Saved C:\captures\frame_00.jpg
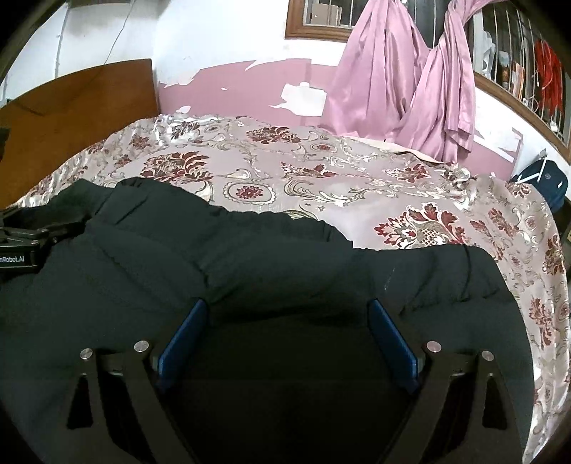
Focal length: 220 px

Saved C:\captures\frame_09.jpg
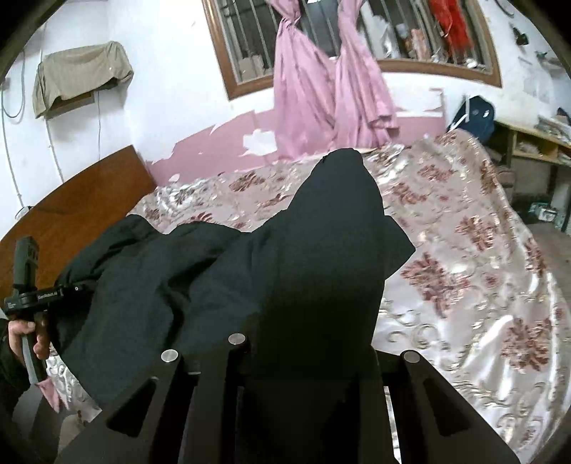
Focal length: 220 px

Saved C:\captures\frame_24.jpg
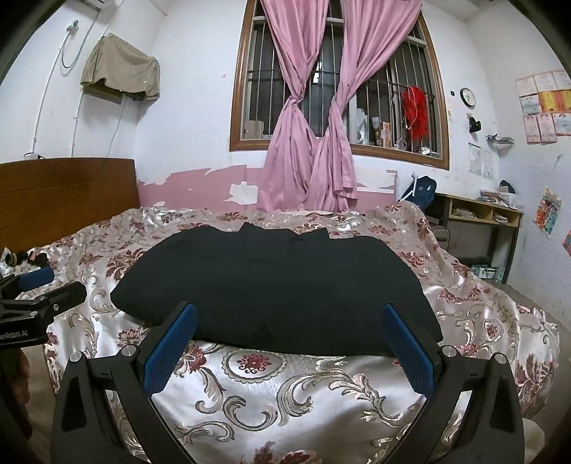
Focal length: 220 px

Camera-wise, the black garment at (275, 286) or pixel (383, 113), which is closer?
The black garment at (275, 286).

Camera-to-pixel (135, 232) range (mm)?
Approximately 1075 mm.

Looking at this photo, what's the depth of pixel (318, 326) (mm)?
Approximately 296 mm.

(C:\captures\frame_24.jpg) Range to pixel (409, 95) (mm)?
Approximately 1306 mm.

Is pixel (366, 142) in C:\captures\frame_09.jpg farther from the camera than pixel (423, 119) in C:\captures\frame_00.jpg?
Yes.

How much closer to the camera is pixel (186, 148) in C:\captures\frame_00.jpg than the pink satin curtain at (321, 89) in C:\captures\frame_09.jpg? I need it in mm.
502 mm.

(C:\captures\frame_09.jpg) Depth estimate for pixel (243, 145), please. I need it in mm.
Approximately 1267 mm.

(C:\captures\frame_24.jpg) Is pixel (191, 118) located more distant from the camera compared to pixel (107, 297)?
Yes.

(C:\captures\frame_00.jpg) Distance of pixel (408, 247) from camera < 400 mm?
Yes.

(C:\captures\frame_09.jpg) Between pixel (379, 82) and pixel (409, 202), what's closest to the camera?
Pixel (409, 202).

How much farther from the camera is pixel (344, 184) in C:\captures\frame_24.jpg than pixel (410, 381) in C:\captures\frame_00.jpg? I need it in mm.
1425 mm.

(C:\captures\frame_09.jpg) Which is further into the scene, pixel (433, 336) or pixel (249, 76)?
Pixel (249, 76).

